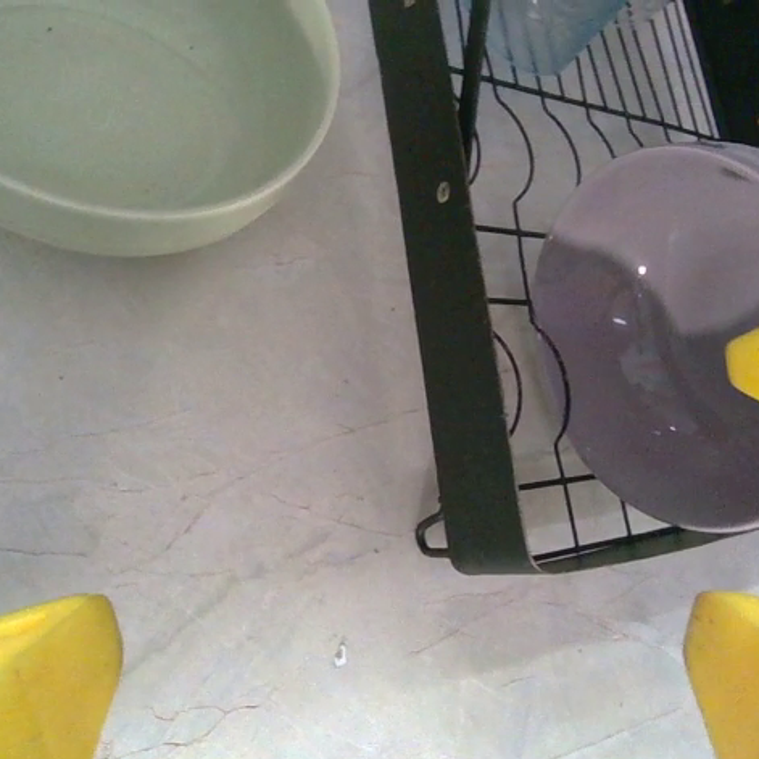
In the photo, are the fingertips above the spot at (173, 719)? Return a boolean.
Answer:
True.
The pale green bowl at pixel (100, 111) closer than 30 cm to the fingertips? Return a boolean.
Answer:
True
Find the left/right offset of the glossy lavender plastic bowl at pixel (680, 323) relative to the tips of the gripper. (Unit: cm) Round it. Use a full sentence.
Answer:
The off-center distance of the glossy lavender plastic bowl at pixel (680, 323) from the gripper centerline is 12 cm to the right.
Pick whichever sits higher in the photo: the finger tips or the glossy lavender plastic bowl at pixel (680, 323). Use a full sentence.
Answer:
In the photo, the glossy lavender plastic bowl at pixel (680, 323) appears higher than the finger tips.
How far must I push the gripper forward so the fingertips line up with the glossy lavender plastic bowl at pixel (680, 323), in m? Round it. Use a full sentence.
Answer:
Along where the gripper points, the separation between its tips and the glossy lavender plastic bowl at pixel (680, 323) is 0.19 m.
